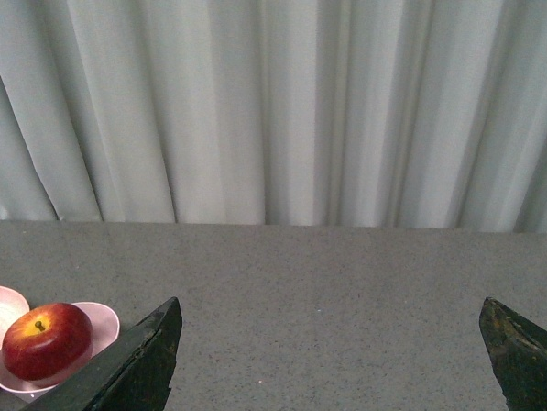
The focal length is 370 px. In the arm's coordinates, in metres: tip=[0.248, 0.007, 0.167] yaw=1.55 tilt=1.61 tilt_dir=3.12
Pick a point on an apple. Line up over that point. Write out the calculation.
Apple: pixel (48, 344)
Spot straight below the gripper: below the picture
Gap right in the picture ≈ -0.255 m
Gap up in the picture ≈ 0.184 m
Picture right, in the arm's axes = (cos(yaw), sin(yaw)) = (cos(1.55), sin(1.55)) = (0.021, 1.000)
Picture up, in the arm's axes = (-sin(yaw), cos(yaw)) = (-1.000, 0.021)
Move = gap right × picture right + gap up × picture up = -0.255 × (0.021, 1.000) + 0.184 × (-1.000, 0.021) = (-0.189, -0.251) m
New position = tip + move = (0.248, 0.007) + (-0.189, -0.251) = (0.059, -0.244) m
Distance to move = √((-0.189)² + (-0.251)²) = 0.314 m
Lined up already (within 0.02 m)? 0.314 ≥ 0.02, so no
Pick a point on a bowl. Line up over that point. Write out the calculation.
Bowl: pixel (103, 316)
Spot straight below the gripper: below the picture
Gap right in the picture ≈ -0.242 m
Gap up in the picture ≈ 0.259 m
Picture right, in the arm's axes = (cos(yaw), sin(yaw)) = (cos(1.55), sin(1.55)) = (0.021, 1.000)
Picture up, in the arm's axes = (-sin(yaw), cos(yaw)) = (-1.000, 0.021)
Move = gap right × picture right + gap up × picture up = -0.242 × (0.021, 1.000) + 0.259 × (-1.000, 0.021) = (-0.264, -0.237) m
New position = tip + move = (0.248, 0.007) + (-0.264, -0.237) = (-0.016, -0.230) m
Distance to move = √((-0.264)² + (-0.237)²) = 0.355 m
Lined up already (within 0.02 m)? 0.355 ≥ 0.02, so no
